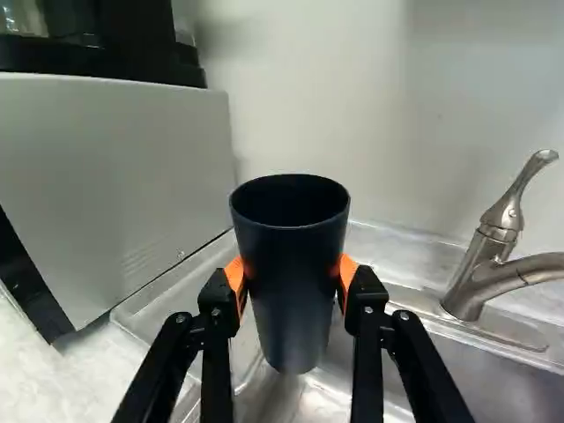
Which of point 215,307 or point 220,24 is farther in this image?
point 220,24

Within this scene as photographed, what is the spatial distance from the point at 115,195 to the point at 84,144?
67 mm

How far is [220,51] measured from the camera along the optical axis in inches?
17.89

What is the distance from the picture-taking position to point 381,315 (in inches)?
4.74

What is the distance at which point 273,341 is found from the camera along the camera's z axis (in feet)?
0.465

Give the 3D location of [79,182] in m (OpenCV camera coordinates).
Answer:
(-0.242, -0.042, 0.238)

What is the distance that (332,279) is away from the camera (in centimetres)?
12.3

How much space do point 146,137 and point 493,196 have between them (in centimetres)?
56.5

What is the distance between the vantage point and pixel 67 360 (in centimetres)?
26.6

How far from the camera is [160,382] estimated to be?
89mm

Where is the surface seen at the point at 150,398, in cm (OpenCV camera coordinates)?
(-5.6, 7.2, 8.2)

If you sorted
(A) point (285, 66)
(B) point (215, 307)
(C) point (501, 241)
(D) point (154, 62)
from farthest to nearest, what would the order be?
(A) point (285, 66)
(D) point (154, 62)
(C) point (501, 241)
(B) point (215, 307)

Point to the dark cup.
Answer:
(293, 286)

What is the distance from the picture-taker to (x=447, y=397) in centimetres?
8.0

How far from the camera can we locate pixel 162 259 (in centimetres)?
36.8

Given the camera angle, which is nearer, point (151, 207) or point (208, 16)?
point (151, 207)

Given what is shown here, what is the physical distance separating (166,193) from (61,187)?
128mm

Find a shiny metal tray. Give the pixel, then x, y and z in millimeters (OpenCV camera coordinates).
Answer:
[176,288], at (-208, 127, 387)

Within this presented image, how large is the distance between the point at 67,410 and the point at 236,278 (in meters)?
0.287
